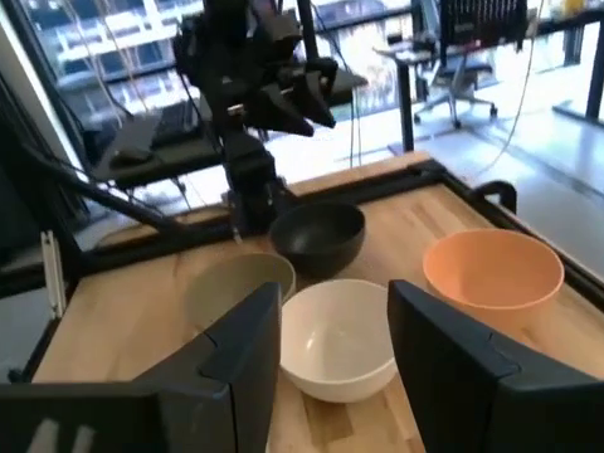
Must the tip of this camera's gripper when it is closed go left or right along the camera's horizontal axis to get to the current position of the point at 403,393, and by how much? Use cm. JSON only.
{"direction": "right", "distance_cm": 9.9}

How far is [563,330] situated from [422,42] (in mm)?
2514

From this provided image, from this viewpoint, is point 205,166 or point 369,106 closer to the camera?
point 205,166

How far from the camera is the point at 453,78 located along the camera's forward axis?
350.2cm

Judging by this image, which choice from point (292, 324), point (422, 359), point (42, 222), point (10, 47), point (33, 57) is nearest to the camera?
point (422, 359)

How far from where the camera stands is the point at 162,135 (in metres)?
1.202

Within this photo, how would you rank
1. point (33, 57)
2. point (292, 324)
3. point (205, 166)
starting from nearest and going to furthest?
point (292, 324) < point (205, 166) < point (33, 57)

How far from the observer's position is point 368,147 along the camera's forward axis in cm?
319.8

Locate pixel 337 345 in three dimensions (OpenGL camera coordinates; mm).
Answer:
(43, -143, -490)

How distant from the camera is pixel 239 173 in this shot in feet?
2.305

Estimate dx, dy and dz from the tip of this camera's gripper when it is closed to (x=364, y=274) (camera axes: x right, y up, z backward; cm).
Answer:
(8.5, -5.5, -51.6)

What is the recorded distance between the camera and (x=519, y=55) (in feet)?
11.942

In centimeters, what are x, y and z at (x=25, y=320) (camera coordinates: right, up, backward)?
(-145.2, -49.3, -212.1)

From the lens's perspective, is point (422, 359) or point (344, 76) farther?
point (344, 76)

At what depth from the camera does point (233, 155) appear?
0.700 metres

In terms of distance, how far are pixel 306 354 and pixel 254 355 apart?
0.420 m

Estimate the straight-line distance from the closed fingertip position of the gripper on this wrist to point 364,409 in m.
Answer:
0.372

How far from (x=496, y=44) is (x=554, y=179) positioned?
0.856m

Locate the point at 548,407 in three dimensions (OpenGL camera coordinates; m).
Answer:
(0.029, -0.021, -0.048)

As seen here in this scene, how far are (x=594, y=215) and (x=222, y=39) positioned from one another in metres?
2.179

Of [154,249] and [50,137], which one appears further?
[50,137]

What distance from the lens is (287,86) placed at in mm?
519

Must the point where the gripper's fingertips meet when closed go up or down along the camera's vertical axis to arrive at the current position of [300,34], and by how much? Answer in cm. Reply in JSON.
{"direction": "up", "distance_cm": 24.8}

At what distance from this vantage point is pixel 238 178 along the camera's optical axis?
713mm

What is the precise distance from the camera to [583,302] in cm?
49.6

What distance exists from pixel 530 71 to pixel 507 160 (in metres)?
1.557

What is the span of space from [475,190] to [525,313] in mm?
351
